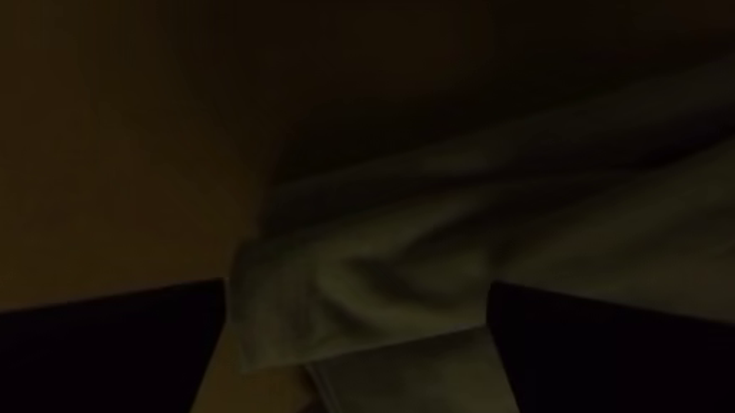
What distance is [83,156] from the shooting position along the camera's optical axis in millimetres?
157

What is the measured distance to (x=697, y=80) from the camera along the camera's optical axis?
155 millimetres

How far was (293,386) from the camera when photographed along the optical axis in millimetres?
162

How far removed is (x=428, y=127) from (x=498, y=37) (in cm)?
4.2

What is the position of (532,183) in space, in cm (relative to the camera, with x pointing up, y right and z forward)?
(0.7, 5.3, 15.4)

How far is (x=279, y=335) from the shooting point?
154 millimetres

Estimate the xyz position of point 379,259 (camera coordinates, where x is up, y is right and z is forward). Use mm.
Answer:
(-16, 4, 152)

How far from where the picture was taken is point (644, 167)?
15.6 cm

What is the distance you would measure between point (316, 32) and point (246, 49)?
25 mm

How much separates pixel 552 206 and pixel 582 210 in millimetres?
11

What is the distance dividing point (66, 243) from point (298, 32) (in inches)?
4.51

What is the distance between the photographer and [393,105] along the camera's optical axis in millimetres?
161

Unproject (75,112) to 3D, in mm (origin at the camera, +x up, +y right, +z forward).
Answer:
(33, -107, 157)

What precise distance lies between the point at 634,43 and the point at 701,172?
0.056 meters

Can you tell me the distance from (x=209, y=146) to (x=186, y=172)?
0.039ft

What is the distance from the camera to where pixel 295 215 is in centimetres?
15.6

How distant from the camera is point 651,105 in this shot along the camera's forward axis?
0.506 feet

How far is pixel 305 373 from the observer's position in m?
0.161
